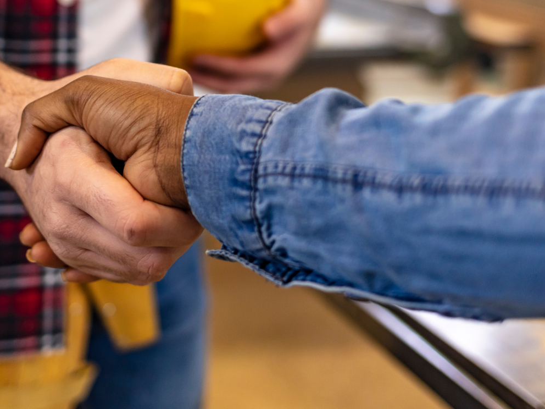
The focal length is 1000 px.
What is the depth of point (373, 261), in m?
0.614
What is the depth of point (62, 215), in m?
0.739
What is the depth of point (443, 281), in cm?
59.3
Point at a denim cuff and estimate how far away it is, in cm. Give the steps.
Location: (226, 165)
Edges: (224, 95), (228, 246)
Span in pixels = √((228 − 224)² + (246 − 95)²) = 151 px
True span ≈ 10.0 cm
Depth = focal length × true span / span in pixels = 1000 × 10.0 / 151 = 66.2 cm
